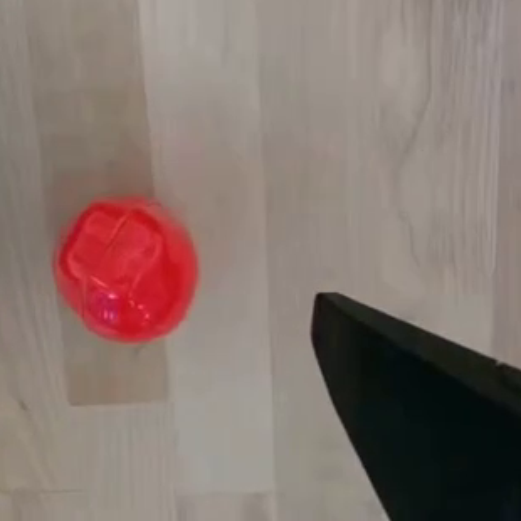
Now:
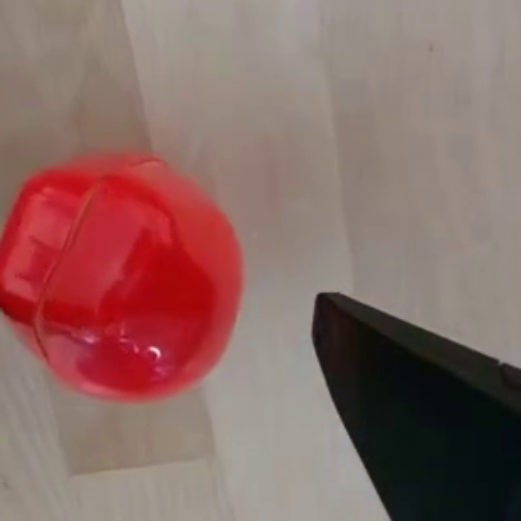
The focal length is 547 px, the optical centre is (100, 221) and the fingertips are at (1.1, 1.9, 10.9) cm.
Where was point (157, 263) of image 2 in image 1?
[154, 263]
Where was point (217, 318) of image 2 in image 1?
[183, 293]
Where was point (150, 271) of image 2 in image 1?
[150, 265]
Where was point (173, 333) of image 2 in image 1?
[158, 300]
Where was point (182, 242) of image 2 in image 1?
[168, 251]
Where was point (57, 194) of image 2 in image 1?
[102, 216]
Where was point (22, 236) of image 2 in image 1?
[80, 238]
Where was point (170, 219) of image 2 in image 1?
[163, 238]
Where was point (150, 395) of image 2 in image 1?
[135, 338]
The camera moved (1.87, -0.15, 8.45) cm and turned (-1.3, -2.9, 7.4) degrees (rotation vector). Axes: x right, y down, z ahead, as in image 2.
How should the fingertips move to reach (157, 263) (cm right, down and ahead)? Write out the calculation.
Match in image 1: (154, 263)
Lens distortion: small
Corrected for the turn = (154, 263) rotated by (1.3, 2.9, -7.4) degrees = (186, 242)
Disparity in x = 186 − 157 = 29 px
Pixels from centre = 186 − 100 = 86 px
Depth = (focal length × move right − pixels from centre × move ahead) ÷ disparity = (547 × 1.87 − 86 × 8.45) ÷ 29 = (1022.89 − 726.7) ÷ 29 = 296.19 ÷ 29 = 10.2 cm
Right of the camera = (x − centre x) × depth ÷ focal length = (157 − 100) × 10.2 ÷ 547 = 1.1 cm
Down from the camera = (y − centre y) × depth ÷ focal length = (263 − 221) × 10.2 ÷ 547 = 0.8 cm
Offset = (right, down, depth) − fingertips = (1.1, 0.8, 10.2) − (1.1, 1.9, 10.9) = (0.0, -1.1, -0.7) cm
If I closed now, would that point be between the fingertips? maybe
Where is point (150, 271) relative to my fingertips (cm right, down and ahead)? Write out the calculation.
Match in image 1: (150, 265)
Lens distortion: small
Corrected for the turn = (150, 265) rotated by (1.3, 2.9, -7.4) degrees = (182, 244)
Disparity in x = 182 − 150 = 32 px
Pixels from centre = 182 − 100 = 82 px
Depth = (focal length × move right − pixels from centre × move ahead) ÷ disparity = (547 × 1.87 − 82 × 8.45) ÷ 32 = (1022.89 − 692.9) ÷ 32 = 329.99 ÷ 32 = 10.3 cm
Right of the camera = (x − centre x) × depth ÷ focal length = (150 − 100) × 10.3 ÷ 547 = 0.9 cm
Down from the camera = (y − centre y) × depth ÷ focal length = (271 − 221) × 10.3 ÷ 547 = 0.9 cm
Offset = (right, down, depth) − fingertips = (0.9, 0.9, 10.3) − (1.1, 1.9, 10.9) = (-0.2, -1.0, -0.6) cm
If I closed now, would that point be between the fingertips? maybe
